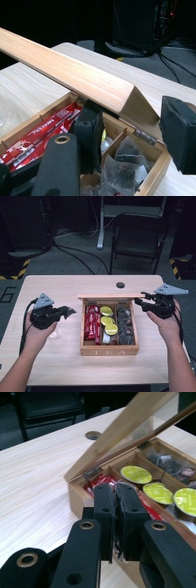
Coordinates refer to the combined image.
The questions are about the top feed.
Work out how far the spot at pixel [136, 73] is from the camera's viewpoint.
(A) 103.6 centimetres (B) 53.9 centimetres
(B) 53.9 centimetres

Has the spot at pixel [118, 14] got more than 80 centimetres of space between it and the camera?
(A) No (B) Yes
(B) Yes

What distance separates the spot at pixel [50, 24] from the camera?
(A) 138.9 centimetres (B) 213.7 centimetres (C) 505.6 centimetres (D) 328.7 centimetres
(A) 138.9 centimetres

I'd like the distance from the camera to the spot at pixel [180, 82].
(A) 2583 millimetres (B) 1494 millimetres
(B) 1494 millimetres

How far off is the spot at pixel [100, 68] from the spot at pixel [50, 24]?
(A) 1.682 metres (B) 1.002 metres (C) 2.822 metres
(B) 1.002 metres

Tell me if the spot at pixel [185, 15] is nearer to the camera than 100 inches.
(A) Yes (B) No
(A) Yes

